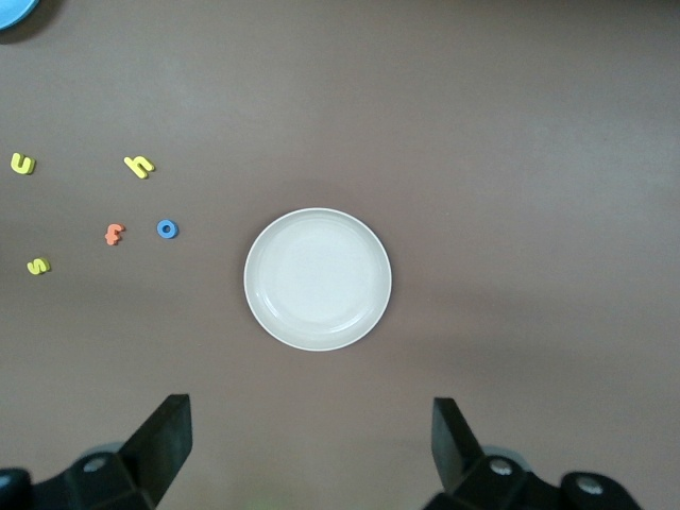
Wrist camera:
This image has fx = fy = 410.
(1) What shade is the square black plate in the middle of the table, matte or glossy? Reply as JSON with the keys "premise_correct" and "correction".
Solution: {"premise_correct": false, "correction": "The plate in the middle is round and white, not square and black."}
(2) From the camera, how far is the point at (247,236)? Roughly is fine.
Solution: approximately 0.57 m
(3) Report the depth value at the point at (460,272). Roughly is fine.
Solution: approximately 0.58 m
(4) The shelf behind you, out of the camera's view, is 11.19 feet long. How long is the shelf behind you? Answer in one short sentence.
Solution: The shelf behind me is 11.19 feet long.
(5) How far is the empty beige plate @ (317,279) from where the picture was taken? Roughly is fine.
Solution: approximately 0.57 m
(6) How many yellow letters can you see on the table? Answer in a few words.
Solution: Three yellow letters
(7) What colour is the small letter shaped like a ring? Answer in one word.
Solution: Blue
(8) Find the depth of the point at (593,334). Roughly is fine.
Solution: approximately 0.59 m
